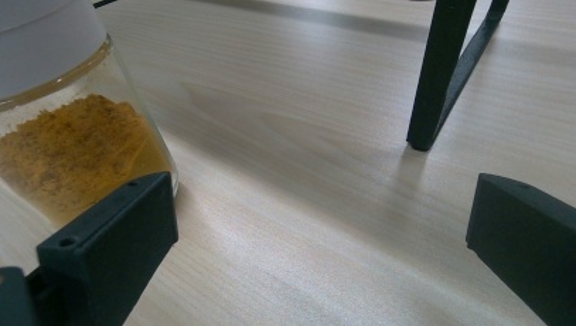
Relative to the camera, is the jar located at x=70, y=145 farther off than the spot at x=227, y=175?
No

